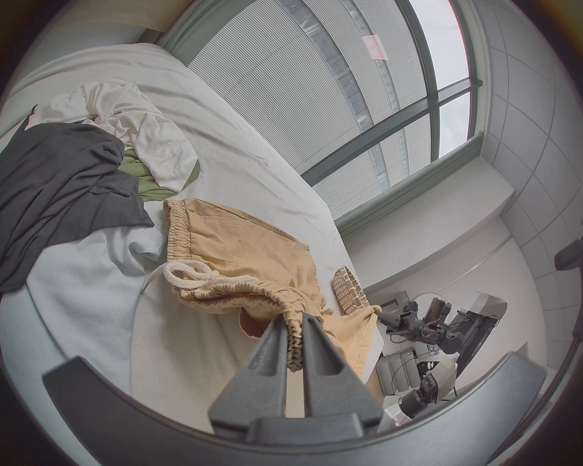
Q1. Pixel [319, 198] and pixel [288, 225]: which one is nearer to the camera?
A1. pixel [288, 225]

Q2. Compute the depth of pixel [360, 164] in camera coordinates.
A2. approximately 1.41 metres

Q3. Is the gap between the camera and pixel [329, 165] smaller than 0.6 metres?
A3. no

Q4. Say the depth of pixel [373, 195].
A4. approximately 1.79 metres

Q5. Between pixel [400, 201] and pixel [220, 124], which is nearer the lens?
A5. pixel [220, 124]

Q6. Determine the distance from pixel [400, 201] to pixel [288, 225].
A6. approximately 1.87 metres

